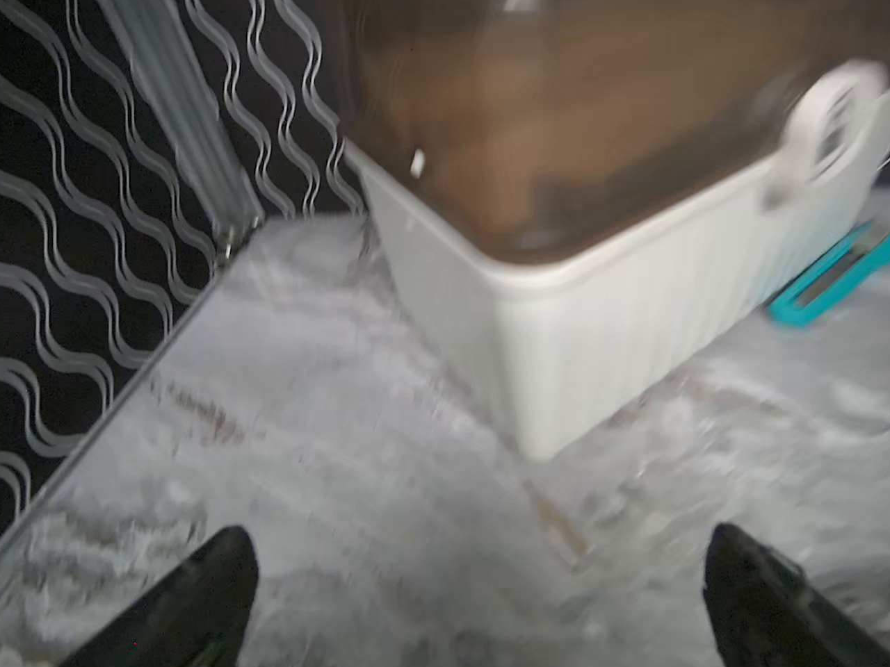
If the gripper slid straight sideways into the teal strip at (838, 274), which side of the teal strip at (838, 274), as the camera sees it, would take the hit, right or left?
left
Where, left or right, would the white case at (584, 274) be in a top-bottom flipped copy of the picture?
right
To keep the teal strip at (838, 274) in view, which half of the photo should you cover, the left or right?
left
